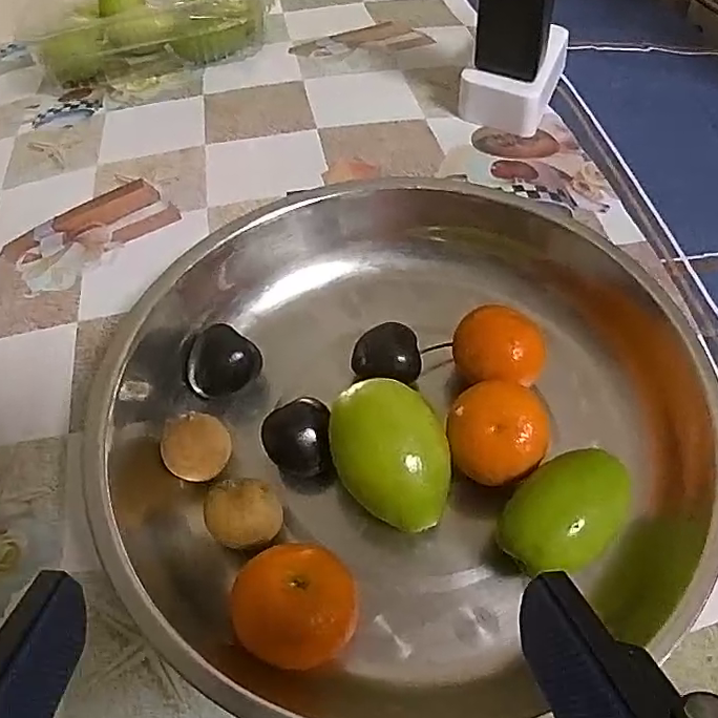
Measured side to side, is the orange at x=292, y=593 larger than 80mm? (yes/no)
no
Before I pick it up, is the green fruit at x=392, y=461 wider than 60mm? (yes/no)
no
